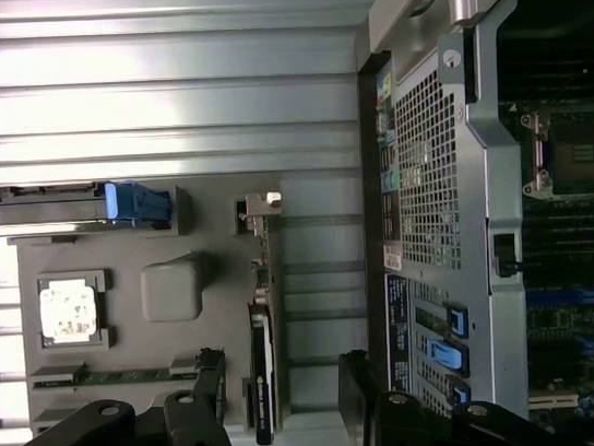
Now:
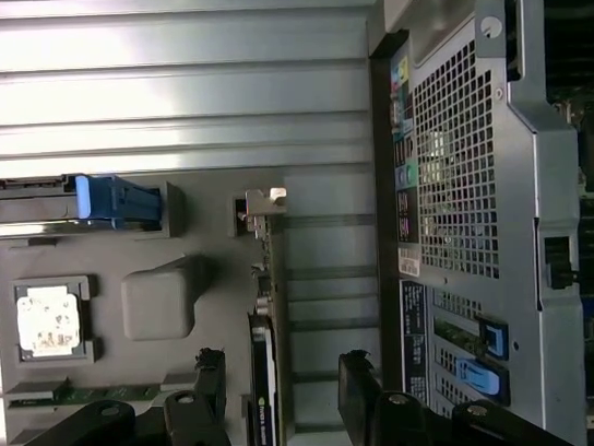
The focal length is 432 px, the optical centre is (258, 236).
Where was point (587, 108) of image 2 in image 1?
[554, 119]
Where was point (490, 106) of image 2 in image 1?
[454, 123]
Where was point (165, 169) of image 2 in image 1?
[173, 174]
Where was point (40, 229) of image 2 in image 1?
[73, 227]
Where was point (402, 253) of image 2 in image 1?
[387, 249]
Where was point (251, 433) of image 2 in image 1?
[251, 411]
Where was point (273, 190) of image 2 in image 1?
[269, 195]
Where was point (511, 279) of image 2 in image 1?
[470, 269]
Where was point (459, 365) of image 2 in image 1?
[430, 345]
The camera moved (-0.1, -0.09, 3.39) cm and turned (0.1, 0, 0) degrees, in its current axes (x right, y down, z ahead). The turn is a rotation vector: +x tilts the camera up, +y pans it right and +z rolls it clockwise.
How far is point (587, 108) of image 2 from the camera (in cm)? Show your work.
Match in image 1: (554, 119)
Lens distortion: small
With the camera's turn undone = (554, 119) rotated by (-0.1, 0, 0) degrees = (554, 120)
Shift in x = 554 − 587 = -33 px
Pixels from centre = 554 − 258 = 296 px
Depth = (focal length × move right − pixels from centre × move ahead) / shift = (432 × (-0.1) − 296 × 3.39) / (-33) = (-43.2 − 1003.44) / (-33) = -1046.64 / (-33) = 31.7 cm
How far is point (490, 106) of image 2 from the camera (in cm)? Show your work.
Match in image 1: (454, 123)
Lens distortion: small
With the camera's turn undone = (454, 123) rotated by (-0.1, 0, 0) degrees = (454, 124)
Shift in x = 454 − 490 = -36 px
Pixels from centre = 454 − 258 = 196 px
Depth = (focal length × move right − pixels from centre × move ahead) / shift = (432 × (-0.1) − 196 × 3.39) / (-36) = (-43.2 − 664.44) / (-36) = -707.64 / (-36) = 19.7 cm
